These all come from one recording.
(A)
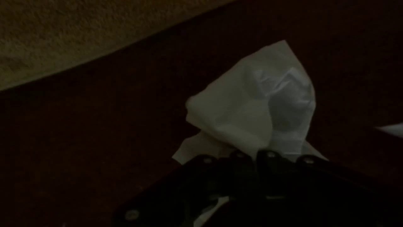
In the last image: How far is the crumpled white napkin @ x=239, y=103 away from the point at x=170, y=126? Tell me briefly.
I get 0.058 metres.
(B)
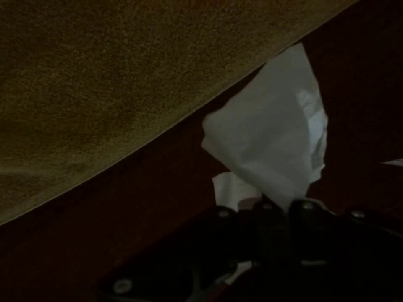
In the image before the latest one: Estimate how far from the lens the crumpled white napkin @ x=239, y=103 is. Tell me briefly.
Maybe 0.141 metres.
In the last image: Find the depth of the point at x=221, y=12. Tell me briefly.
0.224 metres or so.
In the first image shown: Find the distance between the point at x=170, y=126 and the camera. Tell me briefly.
Estimated at 0.171 metres.
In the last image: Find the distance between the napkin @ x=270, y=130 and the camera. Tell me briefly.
It's roughly 0.135 metres from the lens.
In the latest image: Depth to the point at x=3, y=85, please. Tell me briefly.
Approximately 0.249 metres.
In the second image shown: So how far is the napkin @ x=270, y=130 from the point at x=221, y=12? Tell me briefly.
About 0.128 metres, straight-line.
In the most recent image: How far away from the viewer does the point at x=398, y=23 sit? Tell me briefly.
Around 0.217 metres.
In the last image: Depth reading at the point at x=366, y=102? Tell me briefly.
The depth is 0.236 metres.
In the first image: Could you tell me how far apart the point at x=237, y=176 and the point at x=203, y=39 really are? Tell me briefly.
Roughly 0.101 metres.
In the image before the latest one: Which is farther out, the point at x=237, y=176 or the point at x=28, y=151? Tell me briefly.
The farther one is the point at x=28, y=151.
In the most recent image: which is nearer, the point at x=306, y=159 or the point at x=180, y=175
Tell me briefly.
The nearer one is the point at x=306, y=159.
